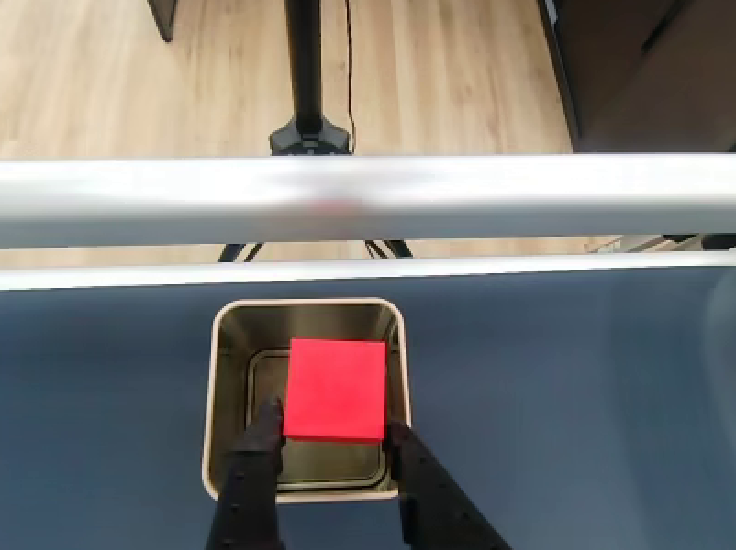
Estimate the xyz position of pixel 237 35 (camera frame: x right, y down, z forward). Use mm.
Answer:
(-366, -660, 1308)

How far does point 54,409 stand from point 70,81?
130.2 cm

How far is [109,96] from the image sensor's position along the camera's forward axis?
3.925ft

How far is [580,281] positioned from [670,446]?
10.3 centimetres

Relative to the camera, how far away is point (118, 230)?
7.28 inches

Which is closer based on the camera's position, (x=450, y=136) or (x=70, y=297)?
(x=70, y=297)

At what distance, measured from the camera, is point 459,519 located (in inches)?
3.90

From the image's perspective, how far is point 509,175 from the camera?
0.20m

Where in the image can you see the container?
(217,409)

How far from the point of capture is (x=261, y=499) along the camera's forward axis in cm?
10.5

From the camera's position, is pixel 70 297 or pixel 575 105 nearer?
pixel 70 297

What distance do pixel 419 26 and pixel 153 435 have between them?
4.627ft

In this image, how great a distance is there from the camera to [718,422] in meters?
0.26

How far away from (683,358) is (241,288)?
26.1 centimetres

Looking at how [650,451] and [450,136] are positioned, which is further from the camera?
[450,136]

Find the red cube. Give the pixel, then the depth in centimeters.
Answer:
(338,391), 14.6 centimeters

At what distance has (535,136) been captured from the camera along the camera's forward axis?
1243 millimetres

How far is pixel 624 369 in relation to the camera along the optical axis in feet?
0.86

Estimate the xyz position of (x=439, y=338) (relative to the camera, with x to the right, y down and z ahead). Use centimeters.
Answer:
(4.1, 3.7, 25.8)
